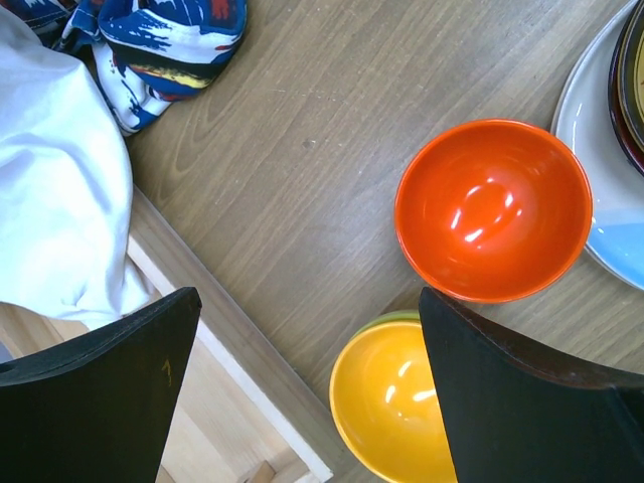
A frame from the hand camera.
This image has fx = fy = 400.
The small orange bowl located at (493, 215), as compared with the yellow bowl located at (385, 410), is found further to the right in the image.
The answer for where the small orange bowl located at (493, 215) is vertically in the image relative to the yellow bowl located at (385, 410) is up.
